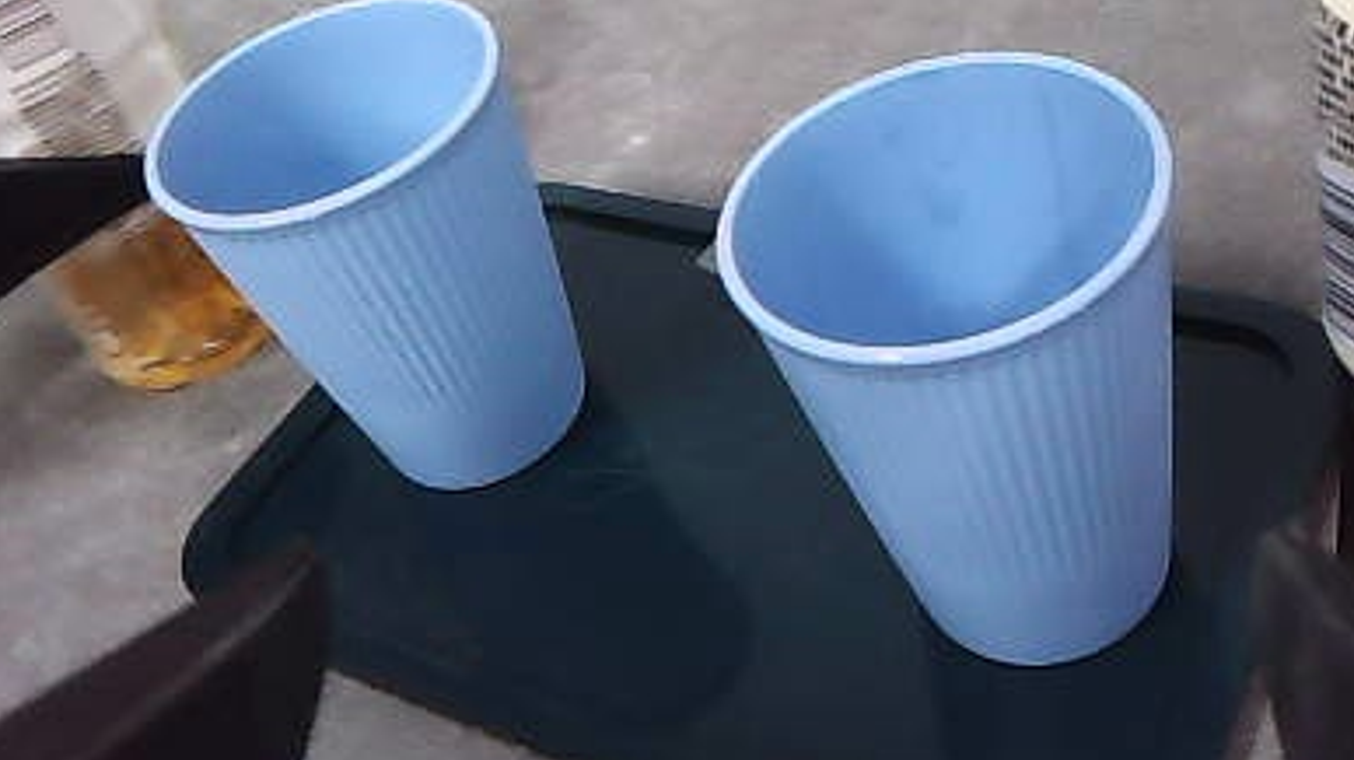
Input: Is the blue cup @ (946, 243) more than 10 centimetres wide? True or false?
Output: false
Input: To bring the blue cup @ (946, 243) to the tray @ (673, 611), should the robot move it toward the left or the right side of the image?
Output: left
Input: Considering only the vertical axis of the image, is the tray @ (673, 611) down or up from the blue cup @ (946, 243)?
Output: down
